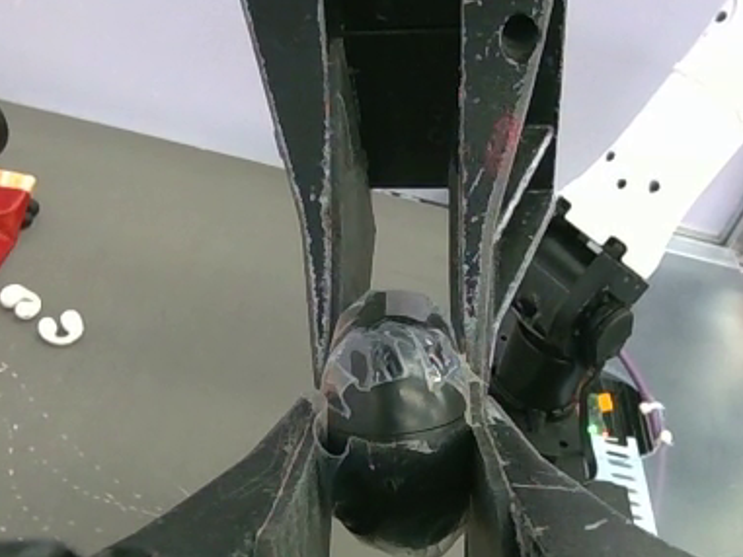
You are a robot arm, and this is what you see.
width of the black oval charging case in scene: 2.1 cm.
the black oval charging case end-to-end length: 4.4 cm.
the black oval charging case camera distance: 11.0 cm.
